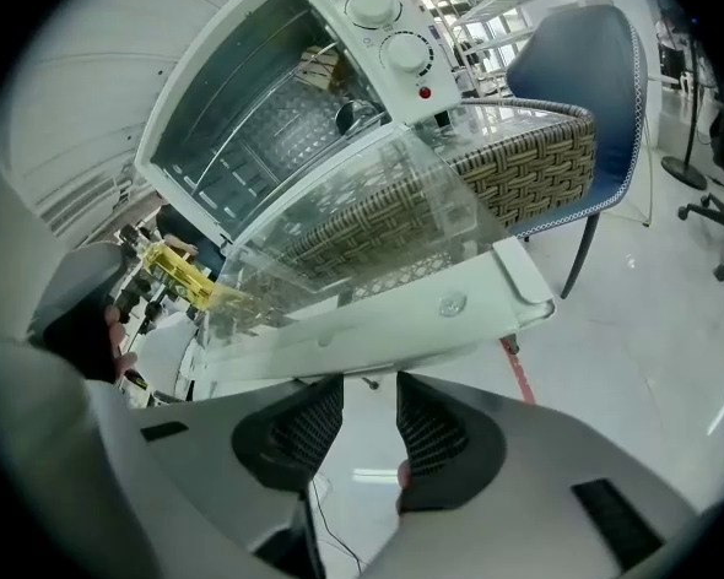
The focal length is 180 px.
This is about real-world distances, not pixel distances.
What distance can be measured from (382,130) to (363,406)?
833 mm

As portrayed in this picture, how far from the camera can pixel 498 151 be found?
0.081 m

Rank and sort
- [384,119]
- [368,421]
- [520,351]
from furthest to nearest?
[368,421] > [520,351] > [384,119]

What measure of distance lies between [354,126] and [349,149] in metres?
0.077

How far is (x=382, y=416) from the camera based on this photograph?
2.013 feet

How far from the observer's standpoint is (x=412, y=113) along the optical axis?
14.3 cm

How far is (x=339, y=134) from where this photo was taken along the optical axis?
0.337 meters

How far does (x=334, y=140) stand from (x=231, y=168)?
0.781ft

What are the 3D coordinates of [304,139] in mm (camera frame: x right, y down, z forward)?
(-135, -346, 345)

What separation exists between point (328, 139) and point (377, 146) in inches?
11.06

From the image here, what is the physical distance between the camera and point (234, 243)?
0.942 ft

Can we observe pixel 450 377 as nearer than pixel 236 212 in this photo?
No

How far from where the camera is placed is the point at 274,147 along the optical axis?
1.169 ft

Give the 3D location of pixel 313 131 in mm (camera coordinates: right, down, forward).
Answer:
(-113, -356, 333)

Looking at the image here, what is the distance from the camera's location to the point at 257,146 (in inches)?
13.78

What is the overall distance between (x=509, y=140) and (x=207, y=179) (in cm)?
43.9

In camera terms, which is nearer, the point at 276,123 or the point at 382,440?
the point at 276,123

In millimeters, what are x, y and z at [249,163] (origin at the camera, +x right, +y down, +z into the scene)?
(-275, -301, 355)

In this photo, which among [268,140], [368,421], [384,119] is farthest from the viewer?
[368,421]

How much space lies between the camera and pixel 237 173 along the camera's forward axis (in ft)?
1.057

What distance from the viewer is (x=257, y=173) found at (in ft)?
1.217

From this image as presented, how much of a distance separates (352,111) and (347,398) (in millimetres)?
914
